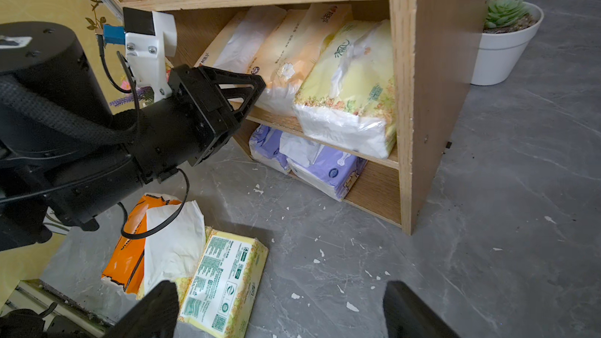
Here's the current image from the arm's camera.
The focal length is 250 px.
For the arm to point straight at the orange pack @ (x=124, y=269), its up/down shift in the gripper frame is 25 centimeters down.
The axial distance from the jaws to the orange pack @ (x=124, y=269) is 21 centimeters.
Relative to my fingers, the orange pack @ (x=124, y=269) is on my left.
